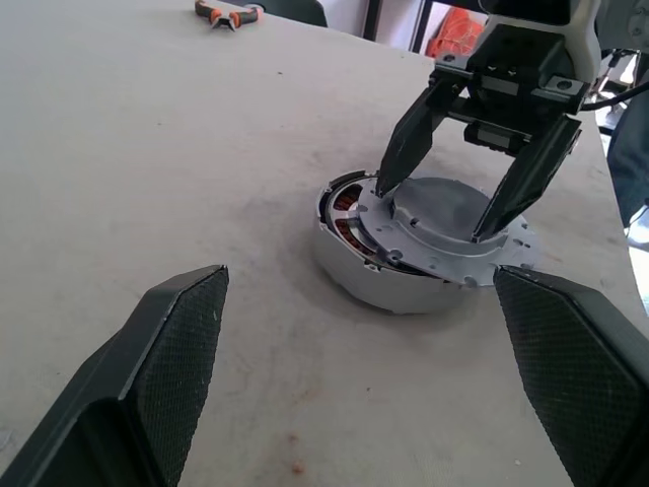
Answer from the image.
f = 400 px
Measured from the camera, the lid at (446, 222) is 7.7 in away.
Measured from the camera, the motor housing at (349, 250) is 7.5 in away.
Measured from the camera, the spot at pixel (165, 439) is 2.6 in away.
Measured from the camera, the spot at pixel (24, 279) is 7.2 in away.
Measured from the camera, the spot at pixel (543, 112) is 7.6 in away.
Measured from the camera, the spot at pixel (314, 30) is 23.9 in away.
